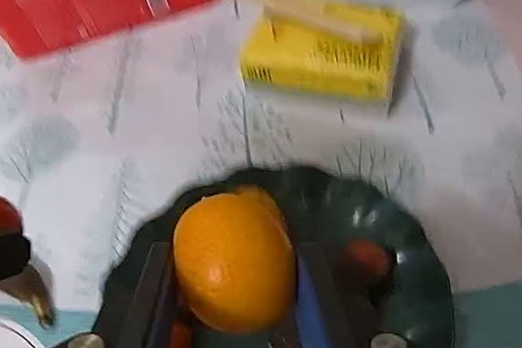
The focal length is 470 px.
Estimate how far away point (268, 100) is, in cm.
42.8
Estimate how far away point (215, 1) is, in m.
0.55
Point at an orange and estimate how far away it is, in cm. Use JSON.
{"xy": [234, 262], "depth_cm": 10.2}
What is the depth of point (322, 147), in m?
0.38
